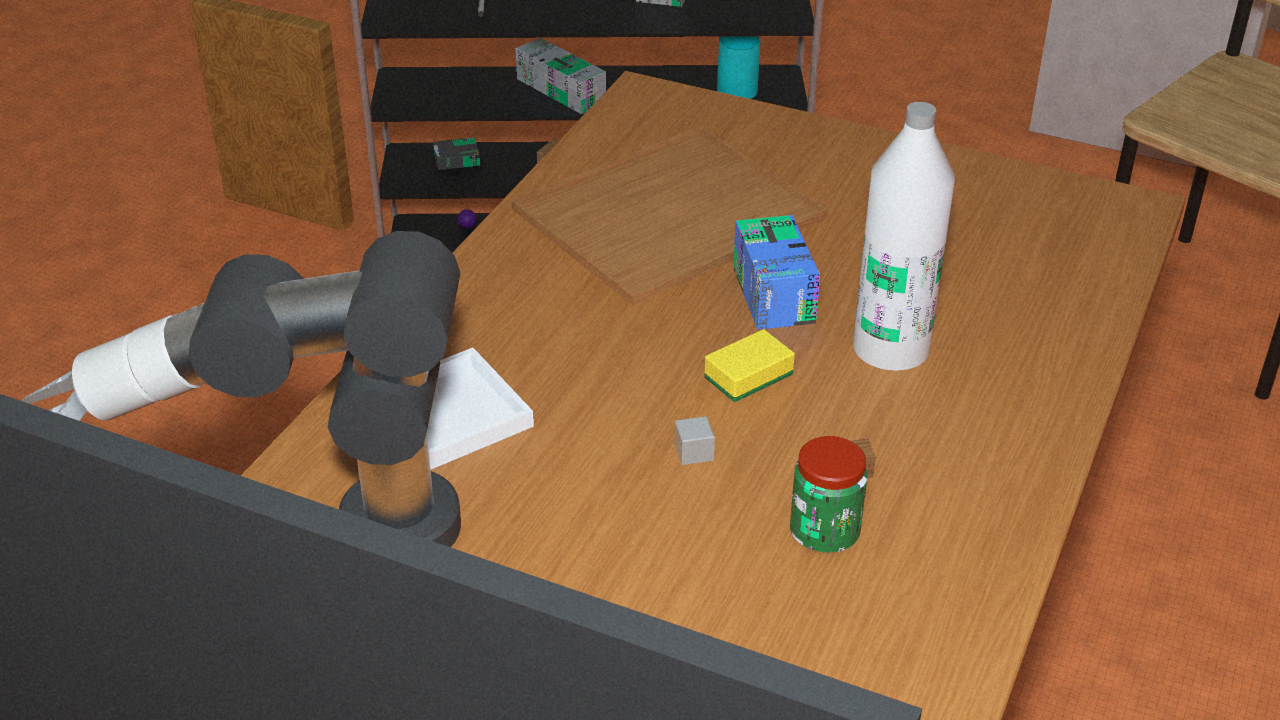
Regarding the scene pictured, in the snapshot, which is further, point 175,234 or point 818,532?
point 175,234

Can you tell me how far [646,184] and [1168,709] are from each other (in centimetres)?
123.1

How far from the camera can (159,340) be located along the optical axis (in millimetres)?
1490

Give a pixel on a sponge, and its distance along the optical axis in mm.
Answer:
[749, 365], 1805 mm

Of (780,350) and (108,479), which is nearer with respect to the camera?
(108,479)

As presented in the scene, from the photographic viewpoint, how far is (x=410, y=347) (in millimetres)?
1438

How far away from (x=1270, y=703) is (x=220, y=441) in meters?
1.901

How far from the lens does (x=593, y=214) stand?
2.089 m

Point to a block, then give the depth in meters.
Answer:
(694, 440), 1.704 meters

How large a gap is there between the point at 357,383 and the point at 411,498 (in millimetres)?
153

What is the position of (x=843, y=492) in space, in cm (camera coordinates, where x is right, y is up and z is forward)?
(19.5, -12.7, 157.1)

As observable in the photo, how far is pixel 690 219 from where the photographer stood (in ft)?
6.827

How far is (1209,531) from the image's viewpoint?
291.6 cm

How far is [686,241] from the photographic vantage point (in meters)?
2.042

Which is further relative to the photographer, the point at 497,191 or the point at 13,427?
the point at 497,191

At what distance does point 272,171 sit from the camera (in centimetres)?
362.6

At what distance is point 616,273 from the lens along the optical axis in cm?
198.8

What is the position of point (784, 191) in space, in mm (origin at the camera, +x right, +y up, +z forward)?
(188, 219, 2133)

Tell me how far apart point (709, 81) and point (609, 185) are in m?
1.334
